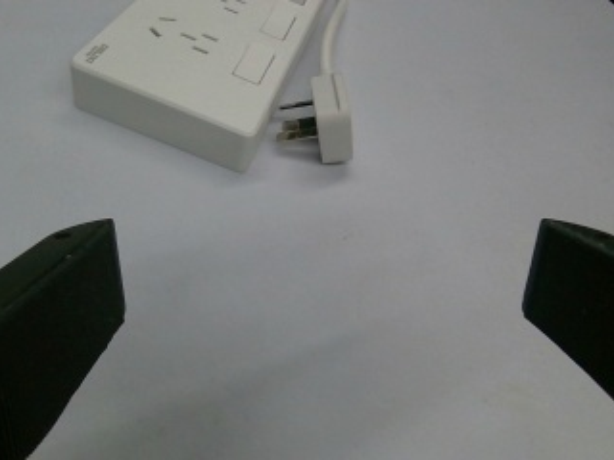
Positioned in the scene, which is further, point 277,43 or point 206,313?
point 277,43

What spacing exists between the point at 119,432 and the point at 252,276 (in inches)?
2.80

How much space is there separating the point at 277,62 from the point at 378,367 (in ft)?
0.513

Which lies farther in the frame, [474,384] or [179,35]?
[179,35]

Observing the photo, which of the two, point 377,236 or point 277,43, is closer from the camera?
point 377,236

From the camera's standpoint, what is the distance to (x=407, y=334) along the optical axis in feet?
0.581

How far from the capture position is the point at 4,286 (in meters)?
0.063

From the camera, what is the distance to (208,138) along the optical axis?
0.187m

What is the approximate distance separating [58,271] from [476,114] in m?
0.281

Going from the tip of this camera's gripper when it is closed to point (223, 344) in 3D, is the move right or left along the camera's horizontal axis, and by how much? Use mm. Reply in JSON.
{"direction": "left", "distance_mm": 37}

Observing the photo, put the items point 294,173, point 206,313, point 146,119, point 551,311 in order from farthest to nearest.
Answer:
point 294,173 → point 146,119 → point 206,313 → point 551,311

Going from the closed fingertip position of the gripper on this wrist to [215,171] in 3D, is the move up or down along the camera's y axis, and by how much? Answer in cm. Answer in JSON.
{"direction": "up", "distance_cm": 3.0}

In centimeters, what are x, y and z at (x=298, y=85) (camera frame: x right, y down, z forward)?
(-0.5, -8.4, 24.0)

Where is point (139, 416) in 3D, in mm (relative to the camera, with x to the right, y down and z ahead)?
(-54, 60, 131)

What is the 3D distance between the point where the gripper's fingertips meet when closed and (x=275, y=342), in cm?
6.5

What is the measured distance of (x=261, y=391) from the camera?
14.7cm

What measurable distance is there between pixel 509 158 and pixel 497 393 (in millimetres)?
156

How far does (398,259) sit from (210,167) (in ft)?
0.323

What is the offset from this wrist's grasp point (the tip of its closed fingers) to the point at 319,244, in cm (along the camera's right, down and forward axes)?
(-0.1, 0.4, 7.8)

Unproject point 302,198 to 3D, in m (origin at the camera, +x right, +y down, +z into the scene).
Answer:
(-0.002, -0.015, 0.201)

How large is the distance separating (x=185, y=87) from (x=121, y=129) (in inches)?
1.44

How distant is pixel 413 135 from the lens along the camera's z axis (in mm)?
251

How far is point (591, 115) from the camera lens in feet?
1.111

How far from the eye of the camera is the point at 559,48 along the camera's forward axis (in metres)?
0.395

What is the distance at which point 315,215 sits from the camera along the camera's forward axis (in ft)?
0.649

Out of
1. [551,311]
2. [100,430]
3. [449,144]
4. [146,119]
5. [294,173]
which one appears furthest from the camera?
[449,144]

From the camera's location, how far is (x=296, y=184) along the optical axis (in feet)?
0.673
